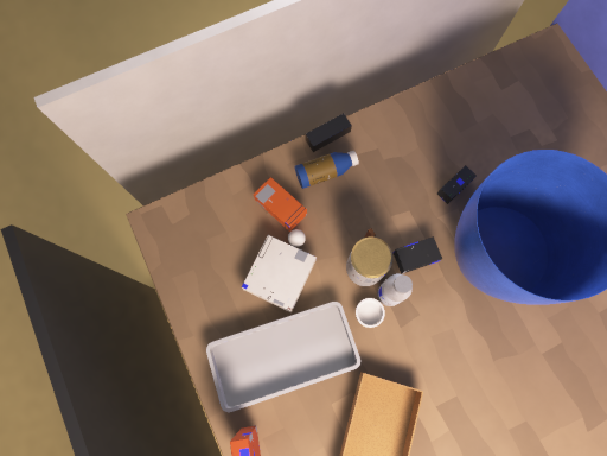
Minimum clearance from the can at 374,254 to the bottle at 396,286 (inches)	0.3
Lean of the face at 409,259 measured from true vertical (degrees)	90
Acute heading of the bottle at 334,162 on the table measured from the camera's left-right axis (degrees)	20
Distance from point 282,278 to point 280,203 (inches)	5.8
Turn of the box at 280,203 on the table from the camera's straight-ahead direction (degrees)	46
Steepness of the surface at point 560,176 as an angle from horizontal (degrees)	86
